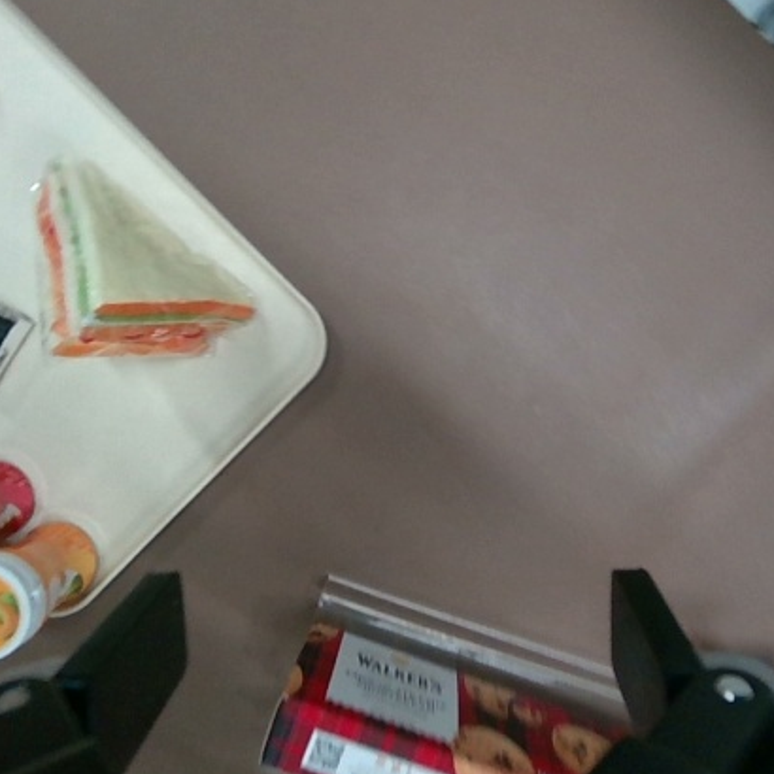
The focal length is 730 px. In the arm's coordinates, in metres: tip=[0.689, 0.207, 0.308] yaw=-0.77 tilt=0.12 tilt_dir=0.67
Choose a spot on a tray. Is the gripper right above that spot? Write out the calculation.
Tray: pixel (121, 438)
Where the gripper would land: (431, 403)
Gap right in the picture ≈ -0.199 m
Gap up in the picture ≈ -0.017 m
Picture right, in the arm's axes = (cos(yaw), sin(yaw)) = (cos(-0.77), sin(-0.77)) = (0.718, -0.696)
Picture up, in the arm's axes = (-sin(yaw), cos(yaw)) = (0.696, 0.718)
Move = gap right · picture right + gap up · picture up = -0.199 · (0.718, -0.696) + (-0.017) · (0.696, 0.718) = (-0.155, 0.126) m
Goal = tip + move = (0.689, 0.207) + (-0.155, 0.126) = (0.534, 0.333) m
Length of the move = √((-0.155)² + 0.126²) = 0.200 m
Lined up (within 0.02 m)? 0.200 ≥ 0.02, so no
